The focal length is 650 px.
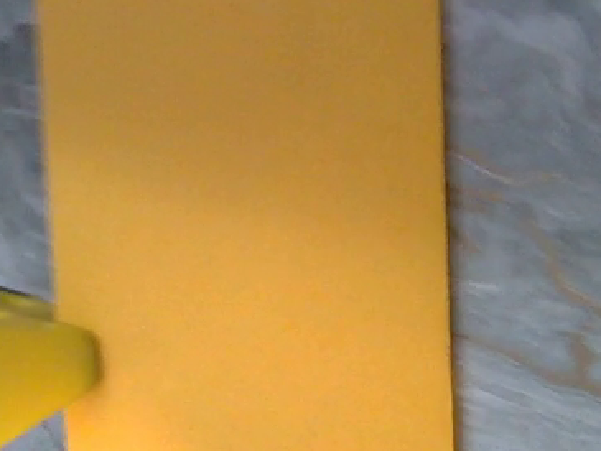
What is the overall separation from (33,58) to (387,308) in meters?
0.20

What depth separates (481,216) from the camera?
0.13 meters

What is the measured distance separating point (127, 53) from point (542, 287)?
0.11 meters

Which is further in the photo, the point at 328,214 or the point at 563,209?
the point at 328,214

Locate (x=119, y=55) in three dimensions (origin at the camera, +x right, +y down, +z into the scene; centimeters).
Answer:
(-4.8, -4.5, 16.7)

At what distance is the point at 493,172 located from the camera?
5.20 inches

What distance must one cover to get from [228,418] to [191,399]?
0.01 meters

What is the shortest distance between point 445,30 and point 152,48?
72 millimetres

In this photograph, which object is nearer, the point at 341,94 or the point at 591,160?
the point at 591,160

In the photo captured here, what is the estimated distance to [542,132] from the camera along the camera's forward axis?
126 millimetres

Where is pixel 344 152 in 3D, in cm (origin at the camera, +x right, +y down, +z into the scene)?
(0.9, -1.6, 14.5)

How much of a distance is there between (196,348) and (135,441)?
0.03 m

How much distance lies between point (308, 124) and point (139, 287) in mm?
60

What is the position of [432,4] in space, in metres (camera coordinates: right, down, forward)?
(0.027, -0.046, 0.139)

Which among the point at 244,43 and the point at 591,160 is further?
the point at 244,43

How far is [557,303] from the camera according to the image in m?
0.12

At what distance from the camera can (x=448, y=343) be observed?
13.8cm

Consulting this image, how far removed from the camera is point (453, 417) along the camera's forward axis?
0.454 ft

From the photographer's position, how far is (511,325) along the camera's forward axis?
5.12 inches

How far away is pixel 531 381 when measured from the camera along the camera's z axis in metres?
0.13

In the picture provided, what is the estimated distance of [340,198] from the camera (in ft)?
0.48
